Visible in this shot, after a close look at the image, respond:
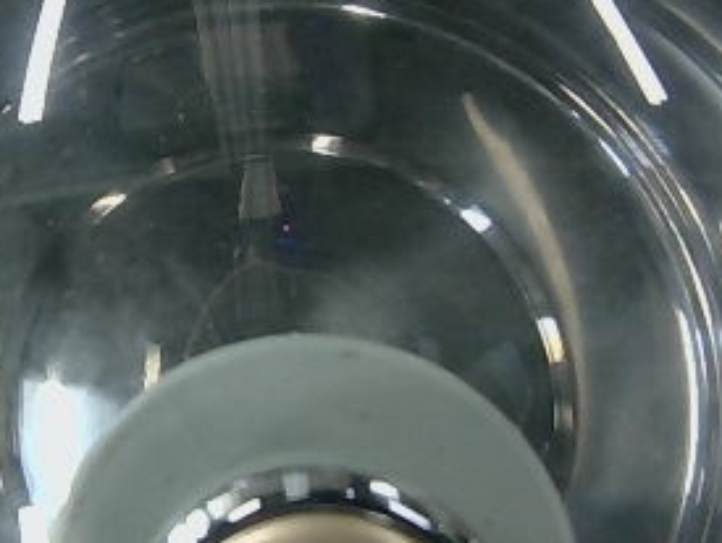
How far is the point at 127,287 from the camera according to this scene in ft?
0.833

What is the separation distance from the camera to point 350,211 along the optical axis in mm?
258

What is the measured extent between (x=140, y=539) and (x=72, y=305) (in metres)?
0.102

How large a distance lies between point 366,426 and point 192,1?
0.328 ft

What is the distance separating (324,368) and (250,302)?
0.315 feet

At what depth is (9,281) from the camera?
0.811 ft

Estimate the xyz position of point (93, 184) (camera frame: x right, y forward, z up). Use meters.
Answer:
(-0.056, 0.249, 0.018)

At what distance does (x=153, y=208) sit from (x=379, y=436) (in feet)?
0.352

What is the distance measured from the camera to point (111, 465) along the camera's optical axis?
162mm

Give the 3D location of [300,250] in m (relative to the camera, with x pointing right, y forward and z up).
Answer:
(-0.013, 0.259, 0.005)

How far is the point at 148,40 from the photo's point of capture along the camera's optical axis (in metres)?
0.231

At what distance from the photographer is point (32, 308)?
0.251 metres

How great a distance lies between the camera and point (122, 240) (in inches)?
9.96

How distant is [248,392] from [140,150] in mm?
99

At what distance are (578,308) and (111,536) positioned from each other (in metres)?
0.125

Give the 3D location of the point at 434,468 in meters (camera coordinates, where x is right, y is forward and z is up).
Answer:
(0.010, 0.164, -0.026)

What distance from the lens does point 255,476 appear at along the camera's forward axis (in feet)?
0.482

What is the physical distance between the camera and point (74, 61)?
9.01 inches
